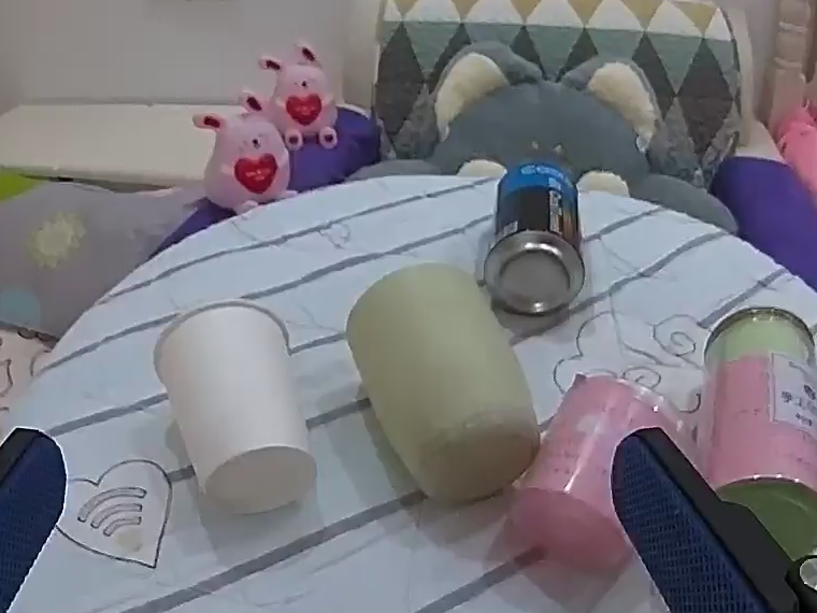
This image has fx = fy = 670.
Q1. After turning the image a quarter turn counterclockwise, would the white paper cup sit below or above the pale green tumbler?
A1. below

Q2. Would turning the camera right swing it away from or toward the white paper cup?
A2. away from

